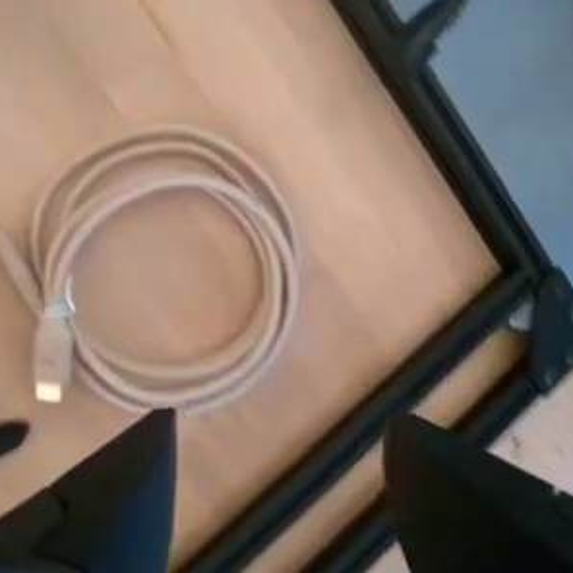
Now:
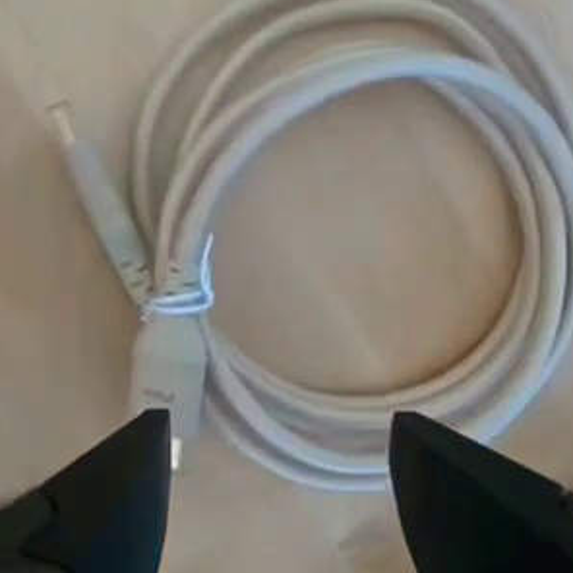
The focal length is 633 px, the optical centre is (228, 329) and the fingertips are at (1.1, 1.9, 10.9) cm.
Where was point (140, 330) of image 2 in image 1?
[37, 327]
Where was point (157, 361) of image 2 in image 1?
[47, 343]
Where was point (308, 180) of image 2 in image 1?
[130, 241]
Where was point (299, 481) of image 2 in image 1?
[138, 413]
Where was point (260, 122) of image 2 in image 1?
[99, 212]
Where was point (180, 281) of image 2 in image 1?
[55, 300]
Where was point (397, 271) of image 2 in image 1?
[189, 290]
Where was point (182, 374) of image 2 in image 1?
[60, 350]
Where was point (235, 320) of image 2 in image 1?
[90, 320]
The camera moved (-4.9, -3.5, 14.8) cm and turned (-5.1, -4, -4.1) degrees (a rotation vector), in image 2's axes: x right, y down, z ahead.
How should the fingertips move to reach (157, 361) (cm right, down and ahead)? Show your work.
In image 1: (47, 343)
Lens distortion: small
Without the rotation = (47, 343) rotated by (5.1, 4, 4.1) degrees = (95, 276)
Parallax in y = 276 − 361 = -85 px
Pixels from centre = 276 − 329 = -53 px
Depth = (focal length × move down − pixels from centre × move ahead) / parallax = (633 × (-3.5) − (-53) × 14.8) / (-85) = (-2215.5 − (-784.4)) / (-85) = -1431.1 / (-85) = 16.8 cm
Right of the camera = (x − centre x) × depth / focal length = (157 − 228) × 16.8 / 633 = -1.9 cm
Down from the camera = (y − centre y) × depth / focal length = (361 − 329) × 16.8 / 633 = 0.8 cm
From the fingertips = (right, down, depth) − fingertips = (-1.9, 0.8, 16.8) − (1.1, 1.9, 10.9) = (-3.0, -1.1, 5.9) cm
Between the fingers? no
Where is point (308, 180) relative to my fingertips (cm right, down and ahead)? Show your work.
In image 1: (130, 241)
Lens distortion: small
Without the rotation = (130, 241) rotated by (5.1, 4, 4.1) degrees = (182, 178)
Parallax in x = 182 − 308 = -126 px
Pixels from centre = 182 − 228 = -46 px
Depth = (focal length × move right − pixels from centre × move ahead) / parallax = (633 × (-4.9) − (-46) × 14.8) / (-126) = (-3101.7 − (-680.8)) / (-126) = -2420.9 / (-126) = 19.2 cm
Right of the camera = (x − centre x) × depth / focal length = (308 − 228) × 19.2 / 633 = 2.4 cm
Down from the camera = (y − centre y) × depth / focal length = (180 − 329) × 19.2 / 633 = -4.5 cm
From the fingertips = (right, down, depth) − fingertips = (2.4, -4.5, 19.2) − (1.1, 1.9, 10.9) = (1.3, -6.4, 8.3) cm
Between the fingers? no
